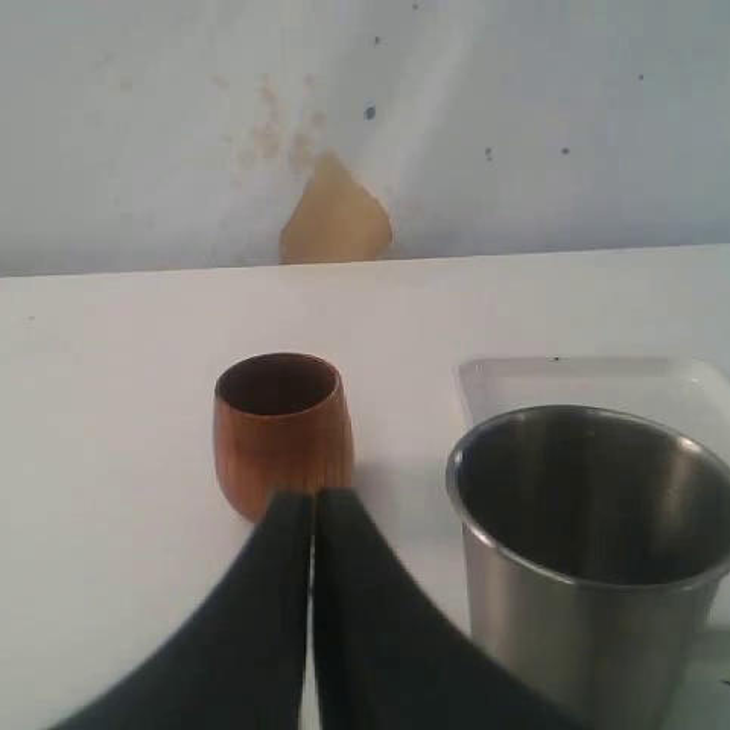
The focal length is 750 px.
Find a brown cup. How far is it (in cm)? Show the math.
Pixel: (283, 437)
Edge pixels: (214, 446), (348, 420)
Span in the image = √((348 − 214)² + (446 − 420)²) = 136 px
Real span ≈ 7.0 cm
Distance from the camera = focal length × real span / span in the image = 750 × 7.0 / 136 = 38.6 cm
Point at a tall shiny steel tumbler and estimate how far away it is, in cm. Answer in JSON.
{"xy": [609, 525], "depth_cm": 31.7}
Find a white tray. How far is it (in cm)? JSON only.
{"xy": [683, 394], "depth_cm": 49.9}
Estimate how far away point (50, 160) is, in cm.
67.8
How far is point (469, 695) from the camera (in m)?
0.064
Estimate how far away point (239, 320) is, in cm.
62.3
